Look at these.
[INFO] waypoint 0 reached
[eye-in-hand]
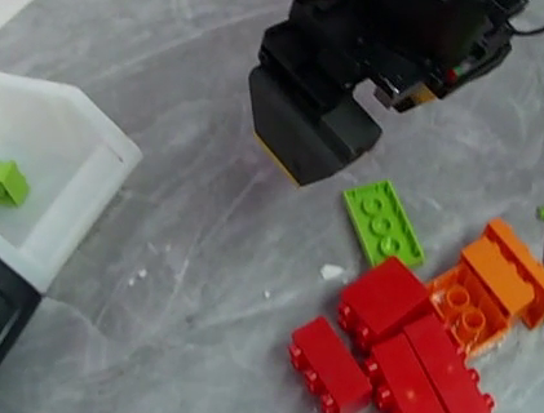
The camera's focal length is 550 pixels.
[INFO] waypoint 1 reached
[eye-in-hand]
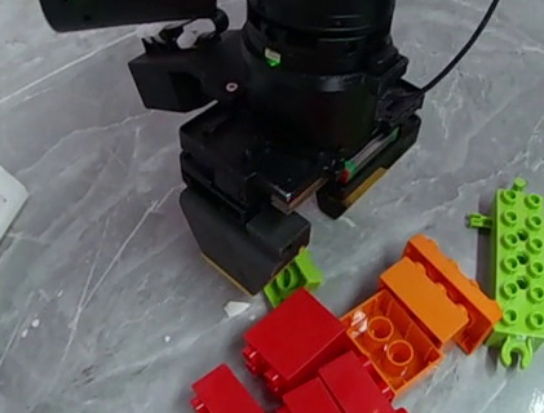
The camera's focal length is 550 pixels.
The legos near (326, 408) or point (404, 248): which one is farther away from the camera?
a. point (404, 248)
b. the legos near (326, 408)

a

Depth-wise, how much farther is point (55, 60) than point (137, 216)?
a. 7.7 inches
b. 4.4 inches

b

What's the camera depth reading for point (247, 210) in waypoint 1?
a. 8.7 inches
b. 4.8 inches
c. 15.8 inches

a

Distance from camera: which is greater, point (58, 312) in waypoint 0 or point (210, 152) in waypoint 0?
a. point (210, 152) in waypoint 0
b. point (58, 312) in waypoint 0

a

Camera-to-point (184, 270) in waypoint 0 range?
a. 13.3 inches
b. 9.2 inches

a

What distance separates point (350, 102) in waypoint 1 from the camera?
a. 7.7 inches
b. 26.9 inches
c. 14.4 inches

a

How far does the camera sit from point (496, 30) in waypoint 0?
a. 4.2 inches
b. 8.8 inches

b

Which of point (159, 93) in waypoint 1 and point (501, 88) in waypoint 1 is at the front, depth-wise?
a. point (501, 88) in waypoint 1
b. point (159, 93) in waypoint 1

b

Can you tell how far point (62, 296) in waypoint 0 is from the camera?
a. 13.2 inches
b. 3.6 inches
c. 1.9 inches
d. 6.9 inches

a

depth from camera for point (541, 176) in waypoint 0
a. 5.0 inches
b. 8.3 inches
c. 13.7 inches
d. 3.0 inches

c

